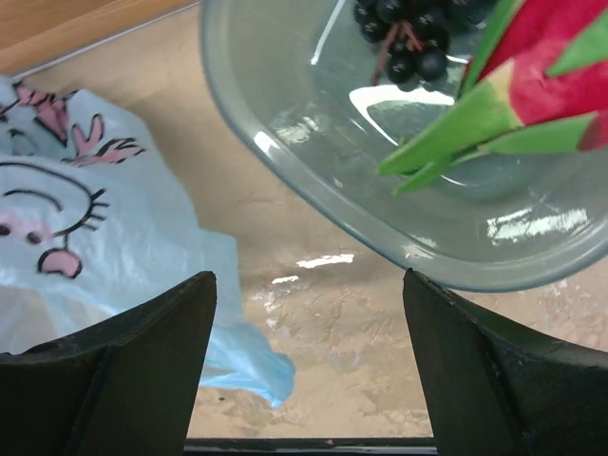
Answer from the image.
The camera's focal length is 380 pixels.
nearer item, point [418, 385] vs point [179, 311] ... Point [179, 311].
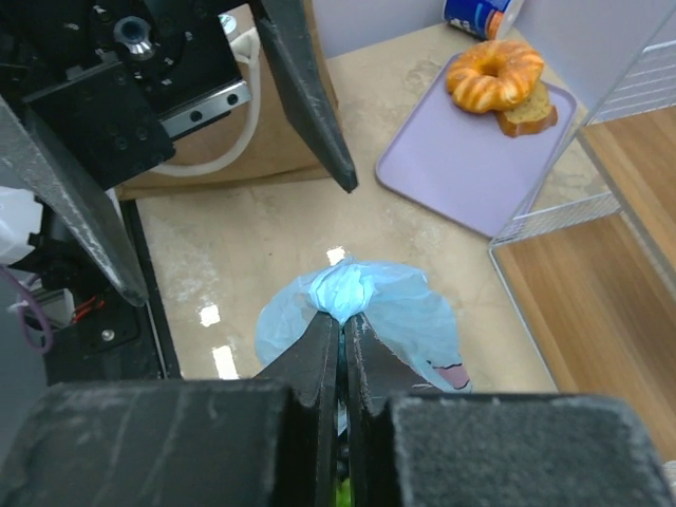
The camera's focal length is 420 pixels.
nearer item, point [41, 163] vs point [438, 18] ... Point [41, 163].
